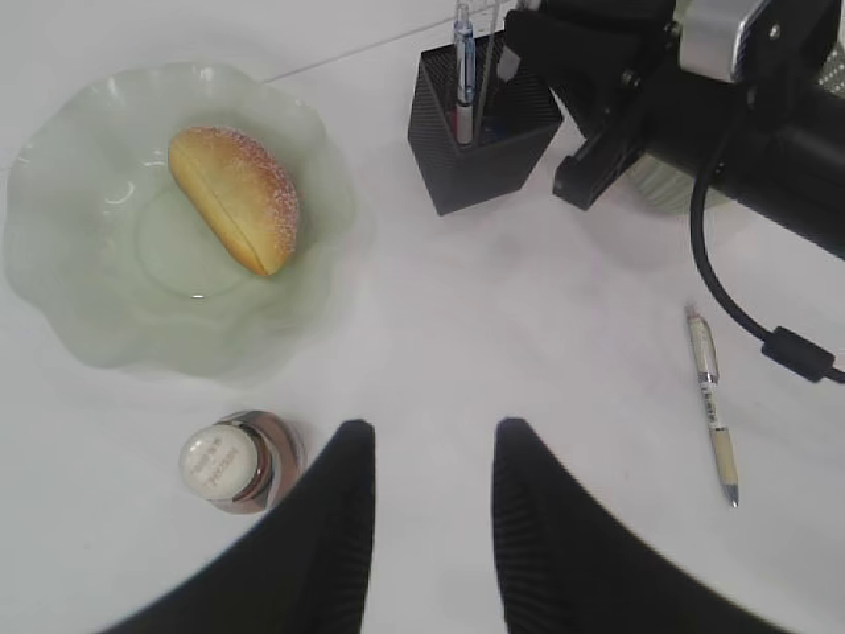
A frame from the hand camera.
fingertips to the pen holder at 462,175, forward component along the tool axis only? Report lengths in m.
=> ~0.324 m
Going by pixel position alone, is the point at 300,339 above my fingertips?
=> Yes
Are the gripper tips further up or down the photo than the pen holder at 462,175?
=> Down
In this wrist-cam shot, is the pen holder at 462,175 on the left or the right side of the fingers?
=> Right
